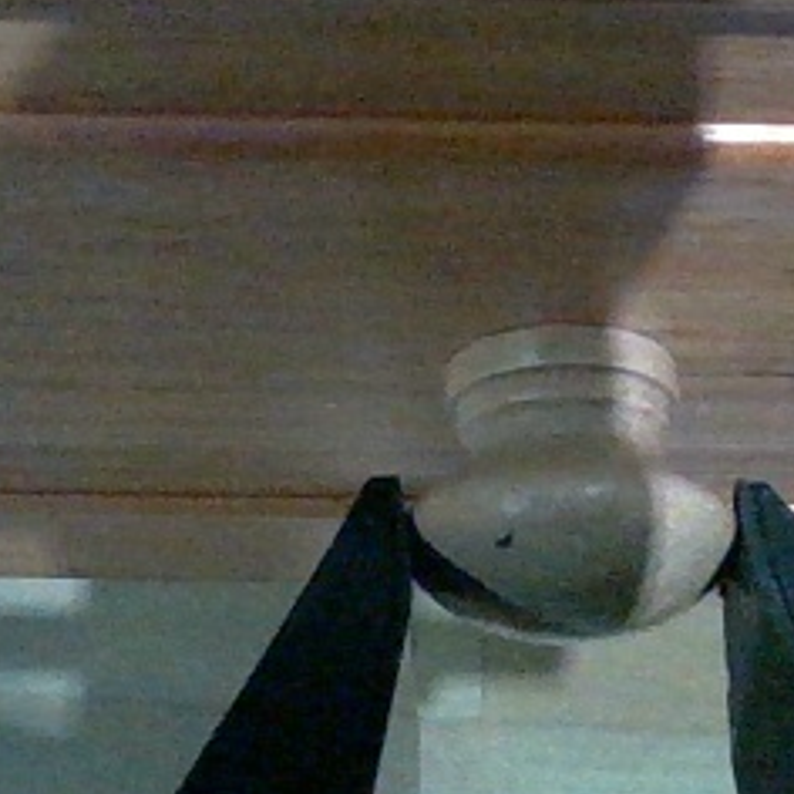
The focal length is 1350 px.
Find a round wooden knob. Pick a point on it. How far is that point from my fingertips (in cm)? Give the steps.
Where the fingertips would meet: pixel (560, 544), depth ≈ 10.2 cm
Round wooden knob: pixel (570, 449), depth ≈ 9.1 cm
Ahead = object depth − fingertip depth = 9.1 − 10.2 = -1.1 cm
Right of the fingertips ≈ 0.0 cm
Down from the fingertips ≈ -0.9 cm
Distance = √(ahead² + right² + down²) = √((-1.1)² + 0.0² + (-0.9)²) = 1.4 cm
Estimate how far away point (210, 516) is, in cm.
14.3
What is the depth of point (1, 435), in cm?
11.8
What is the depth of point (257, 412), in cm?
11.0
